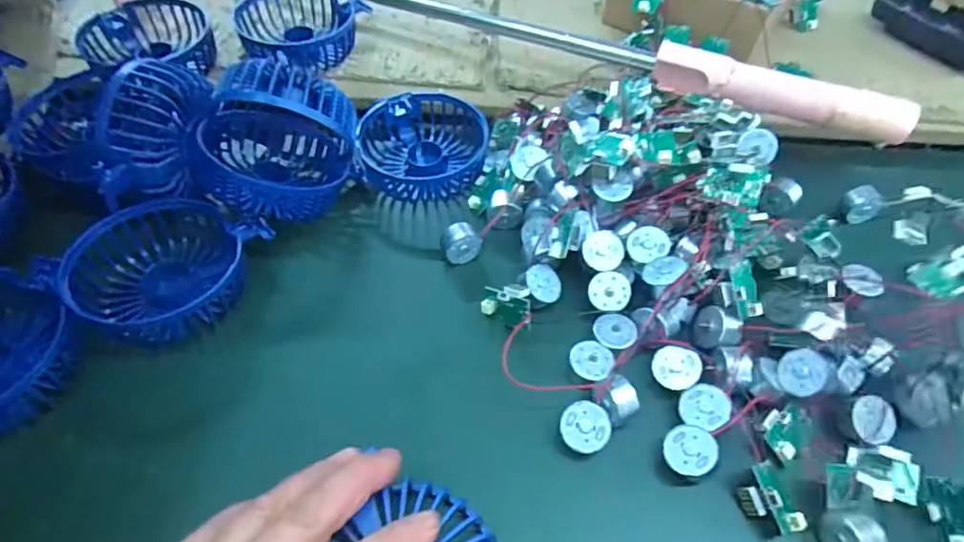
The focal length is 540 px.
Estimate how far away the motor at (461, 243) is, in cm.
34.3
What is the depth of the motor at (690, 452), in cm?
26.4
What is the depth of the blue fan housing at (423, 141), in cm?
39.6
